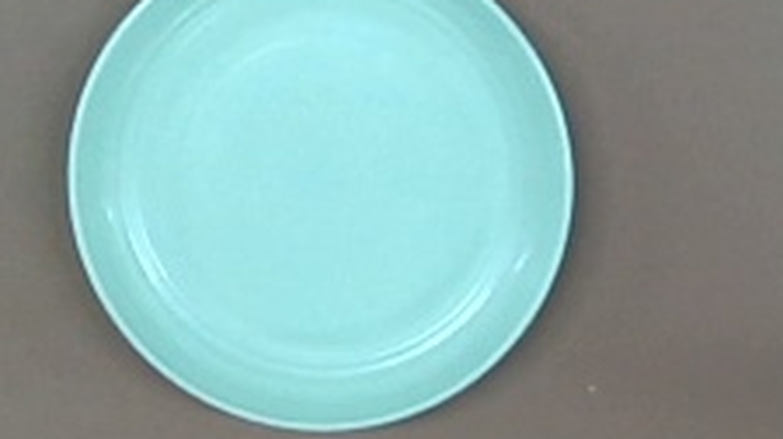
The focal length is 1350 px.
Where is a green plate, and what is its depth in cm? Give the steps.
Pixel: (318, 182)
Endpoints: (67, 181), (575, 181)
Span in pixels = 575 - 67 = 508 px
True span: about 20.1 cm
Distance from the camera = focal length * true span / span in pixels = 1350 * 20.1 / 508 = 53.4 cm
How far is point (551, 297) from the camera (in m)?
0.565
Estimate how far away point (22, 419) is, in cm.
58.0
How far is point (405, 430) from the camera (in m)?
0.578
